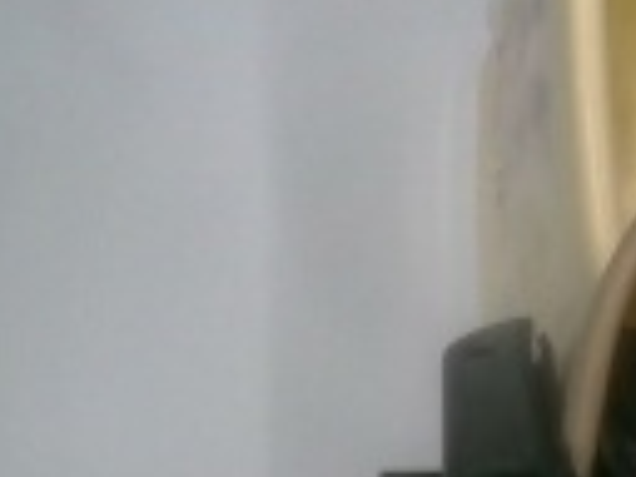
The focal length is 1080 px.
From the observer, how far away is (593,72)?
0.224 meters

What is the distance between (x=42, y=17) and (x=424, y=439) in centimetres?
18.8

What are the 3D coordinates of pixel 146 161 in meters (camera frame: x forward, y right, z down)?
(0.368, -0.055, -0.024)

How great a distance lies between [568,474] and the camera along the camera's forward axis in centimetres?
8.3

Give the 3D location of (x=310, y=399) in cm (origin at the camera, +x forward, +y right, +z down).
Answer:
(34.8, -0.2, 5.2)

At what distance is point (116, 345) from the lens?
35.0cm

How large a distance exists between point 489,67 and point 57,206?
5.79 inches

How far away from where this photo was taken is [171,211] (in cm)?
36.4

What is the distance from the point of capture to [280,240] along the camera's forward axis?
0.363m

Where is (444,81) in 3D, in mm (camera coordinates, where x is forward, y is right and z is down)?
(382, 45, -54)

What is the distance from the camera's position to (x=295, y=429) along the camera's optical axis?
0.345 m

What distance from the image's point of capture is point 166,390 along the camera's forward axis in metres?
0.346

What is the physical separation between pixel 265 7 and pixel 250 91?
0.103ft

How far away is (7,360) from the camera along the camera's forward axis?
1.138 feet

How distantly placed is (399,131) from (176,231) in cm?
8.3

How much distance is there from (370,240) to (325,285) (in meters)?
0.022

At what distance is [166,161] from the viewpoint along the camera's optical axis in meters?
0.368
